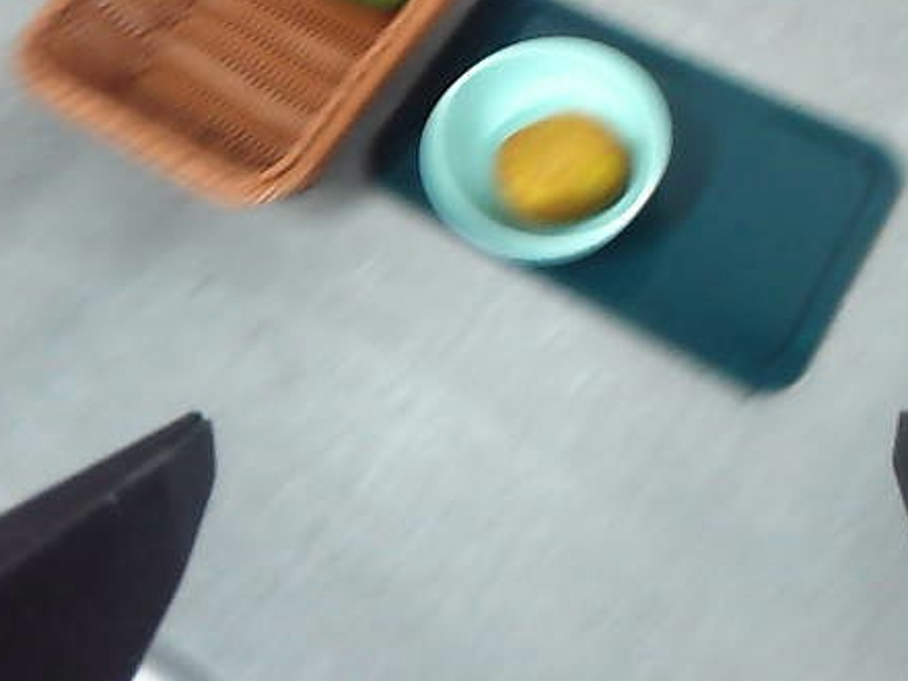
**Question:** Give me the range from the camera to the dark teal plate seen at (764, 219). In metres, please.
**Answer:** 0.502m

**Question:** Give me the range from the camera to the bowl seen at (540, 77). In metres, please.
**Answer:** 0.503m

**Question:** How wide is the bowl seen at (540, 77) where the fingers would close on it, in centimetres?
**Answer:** 12.0cm

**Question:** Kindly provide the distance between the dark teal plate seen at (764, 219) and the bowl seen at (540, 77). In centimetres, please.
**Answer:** 14.4cm

